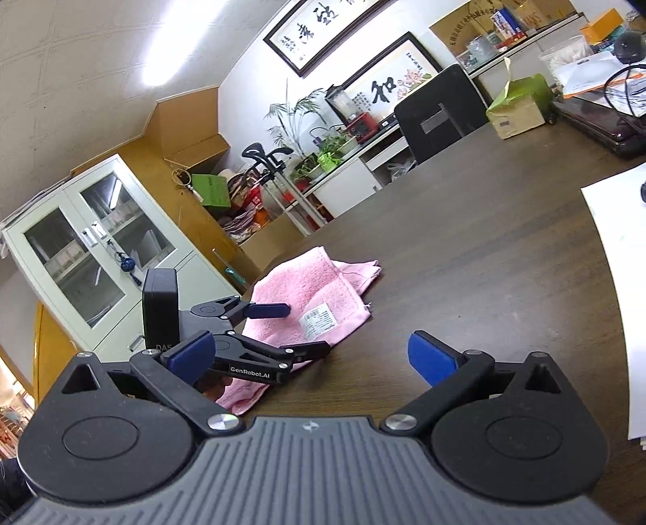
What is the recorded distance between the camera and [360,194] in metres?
1.790

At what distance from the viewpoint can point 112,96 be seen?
127.3 cm

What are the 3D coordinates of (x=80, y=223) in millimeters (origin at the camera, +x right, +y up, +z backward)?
(-1181, 200, -1150)

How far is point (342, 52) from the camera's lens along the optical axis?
5.875 ft

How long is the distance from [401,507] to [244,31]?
250.9 centimetres

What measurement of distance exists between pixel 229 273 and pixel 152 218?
553 millimetres

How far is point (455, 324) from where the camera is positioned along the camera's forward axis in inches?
7.78

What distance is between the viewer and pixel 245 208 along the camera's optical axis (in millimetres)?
2501

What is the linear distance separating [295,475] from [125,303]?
1478mm

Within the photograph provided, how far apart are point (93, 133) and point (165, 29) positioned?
0.800m

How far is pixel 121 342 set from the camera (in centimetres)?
112.8

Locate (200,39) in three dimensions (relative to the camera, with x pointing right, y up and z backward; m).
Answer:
(-0.759, 1.471, -1.452)

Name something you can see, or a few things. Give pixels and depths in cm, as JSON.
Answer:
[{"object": "towel", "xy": [319, 279], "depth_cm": 35.1}]

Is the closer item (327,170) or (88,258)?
(88,258)

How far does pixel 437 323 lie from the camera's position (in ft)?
0.700

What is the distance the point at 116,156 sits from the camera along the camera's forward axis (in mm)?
1357

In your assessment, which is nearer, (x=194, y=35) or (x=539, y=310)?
(x=539, y=310)
